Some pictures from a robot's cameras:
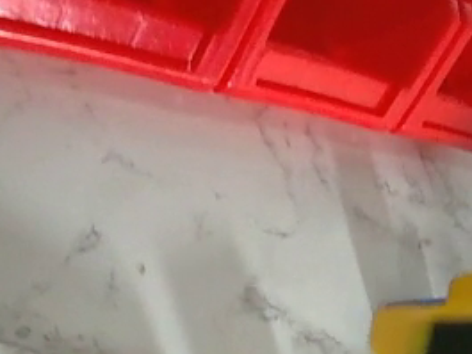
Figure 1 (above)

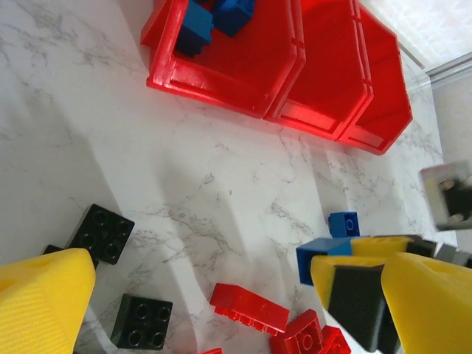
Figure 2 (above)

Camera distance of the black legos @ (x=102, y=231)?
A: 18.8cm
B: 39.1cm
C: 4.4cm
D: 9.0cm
A
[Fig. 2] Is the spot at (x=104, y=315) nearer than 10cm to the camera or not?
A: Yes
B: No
B
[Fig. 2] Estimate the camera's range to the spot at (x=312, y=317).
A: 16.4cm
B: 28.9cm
B
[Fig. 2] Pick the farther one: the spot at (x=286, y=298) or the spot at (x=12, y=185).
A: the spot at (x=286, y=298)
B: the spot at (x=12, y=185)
A
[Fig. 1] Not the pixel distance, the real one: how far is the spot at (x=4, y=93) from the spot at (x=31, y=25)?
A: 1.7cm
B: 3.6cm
B
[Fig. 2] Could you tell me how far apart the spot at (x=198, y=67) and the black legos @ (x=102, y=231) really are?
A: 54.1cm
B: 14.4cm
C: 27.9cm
B
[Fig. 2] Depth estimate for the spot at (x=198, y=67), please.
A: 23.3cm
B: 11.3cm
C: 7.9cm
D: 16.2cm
A
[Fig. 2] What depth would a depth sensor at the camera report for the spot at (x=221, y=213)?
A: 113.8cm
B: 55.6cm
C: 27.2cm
C
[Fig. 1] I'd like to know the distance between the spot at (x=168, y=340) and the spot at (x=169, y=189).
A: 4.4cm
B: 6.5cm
B
